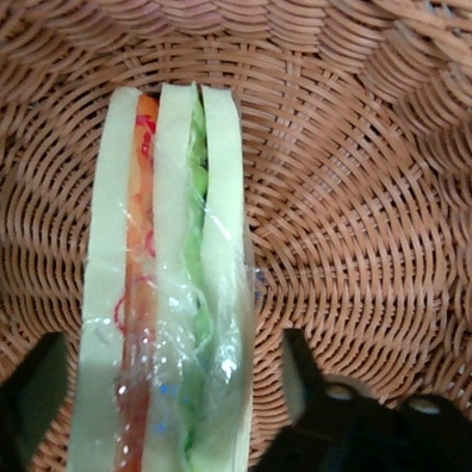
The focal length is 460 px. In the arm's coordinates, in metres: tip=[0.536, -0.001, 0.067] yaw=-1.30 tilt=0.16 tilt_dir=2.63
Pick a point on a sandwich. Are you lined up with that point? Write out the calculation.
Sandwich: pixel (165, 295)
Spot straight below the gripper: (202, 340)
Gap right in the image ≈ -0.007 m
Gap up in the image ≈ 0.028 m
Image right, in the arm's axes = (cos(yaw), sin(yaw)) = (cos(-1.30), sin(-1.30)) = (0.267, -0.964)
Image up, in the arm's axes = (-sin(yaw), cos(yaw)) = (0.964, 0.267)
Move = gap right * image right + gap up * image up = -0.007 * (0.267, -0.964) + 0.028 * (0.964, 0.267) = (0.025, 0.014) m
Goal = tip + move = (0.536, -0.001) + (0.025, 0.014) = (0.561, 0.013) m
Distance to move = sqrt(0.025^2 + 0.014^2) = 0.029 m
Lined up (within 0.02 m)? 0.029 >= 0.02, so no
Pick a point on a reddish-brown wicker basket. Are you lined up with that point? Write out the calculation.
Reddish-brown wicker basket: pixel (426, 173)
Spot straight below the gripper: (202, 340)
Gap right in the image ≈ 0.085 m
Gap up in the image ≈ 0.049 m
Image right, in the arm's axes = (cos(yaw), sin(yaw)) = (cos(-1.30), sin(-1.30)) = (0.267, -0.964)
Image up, in the arm's axes = (-sin(yaw), cos(yaw)) = (0.964, 0.267)
Move = gap right * image right + gap up * image up = 0.085 * (0.267, -0.964) + 0.049 * (0.964, 0.267) = (0.070, -0.069) m
Goal = tip + move = (0.536, -0.001) + (0.070, -0.069) = (0.606, -0.070) m
Distance to move = sqrt(0.070^2 + (-0.069)^2) = 0.098 m
Lined up (within 0.02 m)? 0.098 >= 0.02, so no
